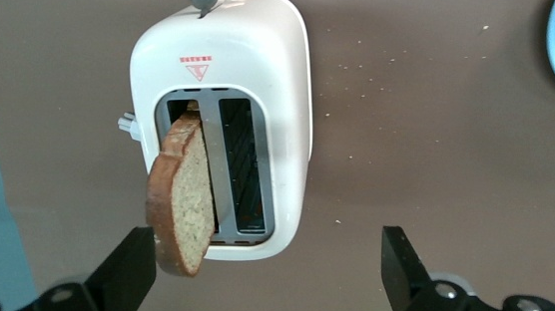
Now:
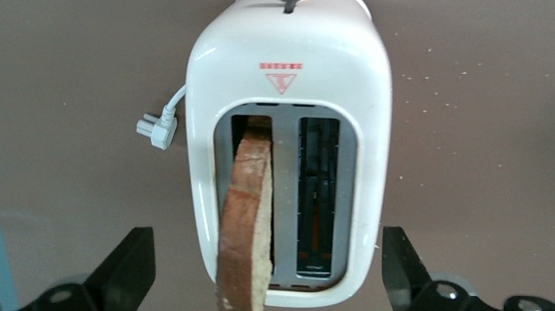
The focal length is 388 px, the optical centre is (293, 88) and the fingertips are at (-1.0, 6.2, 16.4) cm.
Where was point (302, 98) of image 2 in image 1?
[216, 83]
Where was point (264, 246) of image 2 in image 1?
[199, 203]
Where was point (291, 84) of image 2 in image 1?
[206, 72]
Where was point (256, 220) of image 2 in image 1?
[176, 175]
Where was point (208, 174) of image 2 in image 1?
[154, 150]
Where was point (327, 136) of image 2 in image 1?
[245, 113]
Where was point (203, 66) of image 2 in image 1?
[138, 63]
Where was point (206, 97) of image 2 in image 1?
[144, 87]
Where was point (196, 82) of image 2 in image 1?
[135, 76]
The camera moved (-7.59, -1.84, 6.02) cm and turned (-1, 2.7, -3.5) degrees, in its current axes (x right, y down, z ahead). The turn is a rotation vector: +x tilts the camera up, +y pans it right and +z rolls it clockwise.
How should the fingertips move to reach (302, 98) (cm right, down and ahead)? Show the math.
Match in image 1: (216, 83)
Lens distortion: small
Corrected for the turn = (216, 83) rotated by (1, -2.7, 3.5) degrees = (197, 71)
Parallax in x = 197 - 302 = -105 px
Pixels from centre = 197 - 293 = -96 px
Depth = (focal length * move right - pixels from centre * move ahead) / parallax = (388 * (-7.59) - (-96) * 6.02) / (-105) = (-2944.92 - (-577.92)) / (-105) = -2367 / (-105) = 22.5 cm
Right of the camera = (x - centre x) * depth / focal length = (302 - 293) * 22.5 / 388 = 0.5 cm
Down from the camera = (y - centre y) * depth / focal length = (98 - 88) * 22.5 / 388 = 0.6 cm
From the fingertips = (right, down, depth) - fingertips = (0.5, 0.6, 22.5) - (-1.0, 6.2, 16.4) = (1.5, -5.6, 6.1) cm
Would closing now pinch that exact spot? no
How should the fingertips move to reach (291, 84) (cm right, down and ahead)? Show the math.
Match in image 1: (206, 72)
Lens distortion: small
Corrected for the turn = (206, 72) rotated by (1, -2.7, 3.5) degrees = (188, 59)
Parallax in x = 188 - 291 = -103 px
Pixels from centre = 188 - 293 = -105 px
Depth = (focal length * move right - pixels from centre * move ahead) / parallax = (388 * (-7.59) - (-105) * 6.02) / (-103) = (-2944.92 - (-632.1)) / (-103) = -2312.82 / (-103) = 22.5 cm
Right of the camera = (x - centre x) * depth / focal length = (291 - 293) * 22.5 / 388 = -0.1 cm
Down from the camera = (y - centre y) * depth / focal length = (84 - 88) * 22.5 / 388 = -0.2 cm
From the fingertips = (right, down, depth) - fingertips = (-0.1, -0.2, 22.5) - (-1.0, 6.2, 16.4) = (0.9, -6.4, 6.1) cm
Would closing now pinch that exact spot? no
